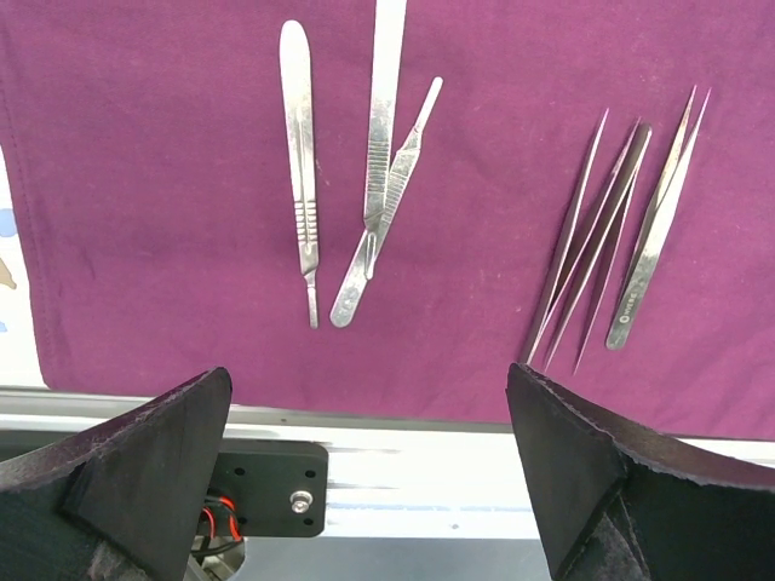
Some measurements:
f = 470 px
Determine whether the thin metal instrument located at column 294, row 47 is positioned to the right of the gripper in the frame.
a) No b) Yes
-> a) No
How far should you strafe to line up with the cloth located at column 143, row 130?
a) right 9.7 cm b) left 9.7 cm
-> b) left 9.7 cm
